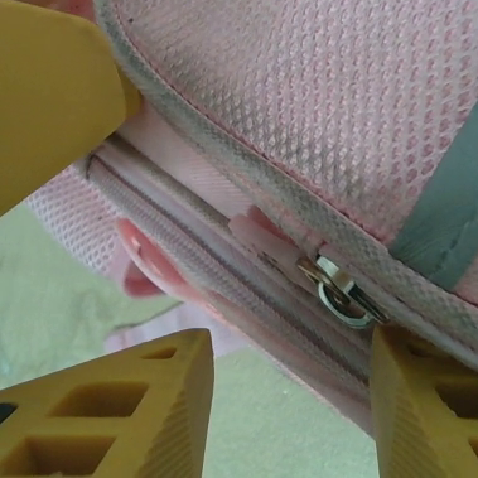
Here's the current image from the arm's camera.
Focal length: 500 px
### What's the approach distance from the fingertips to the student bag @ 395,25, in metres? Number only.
0.008

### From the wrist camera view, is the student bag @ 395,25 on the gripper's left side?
no

